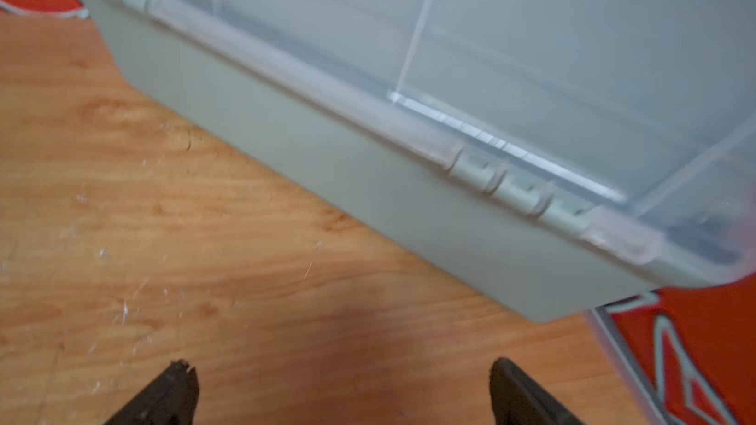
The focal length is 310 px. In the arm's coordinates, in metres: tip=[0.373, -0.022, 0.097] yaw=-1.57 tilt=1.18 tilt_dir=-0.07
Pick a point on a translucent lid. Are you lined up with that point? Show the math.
Translucent lid: pixel (596, 52)
Going straight down, the gripper lands at: (312, 422)
Gap right in the image ≈ 0.081 m
Gap up in the image ≈ 0.086 m
Image right, in the arm's axes = (cos(yaw), sin(yaw)) = (cos(-1.57), sin(-1.57)) = (0.001, -1.000)
Image up, in the arm's axes = (-sin(yaw), cos(yaw)) = (1.000, 0.001)
Move = gap right * image right + gap up * image up = 0.081 * (0.001, -1.000) + 0.086 * (1.000, 0.001) = (0.086, -0.081) m
Target = tip + move = (0.373, -0.022) + (0.086, -0.081) = (0.459, -0.103) m
Length of the move = sqrt(0.086^2 + (-0.081)^2) = 0.118 m
Lined up (within 0.02 m)? 0.118 >= 0.02, so no
